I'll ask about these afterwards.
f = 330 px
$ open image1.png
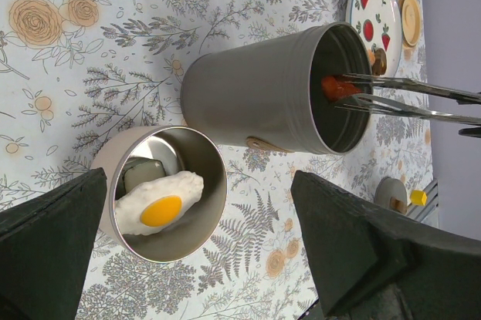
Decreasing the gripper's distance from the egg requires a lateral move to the left.
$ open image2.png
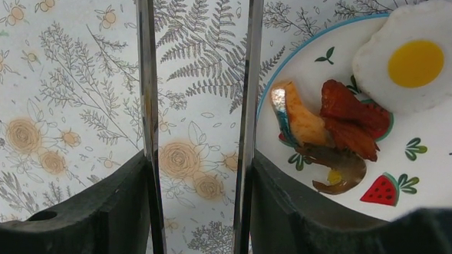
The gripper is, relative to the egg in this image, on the left.
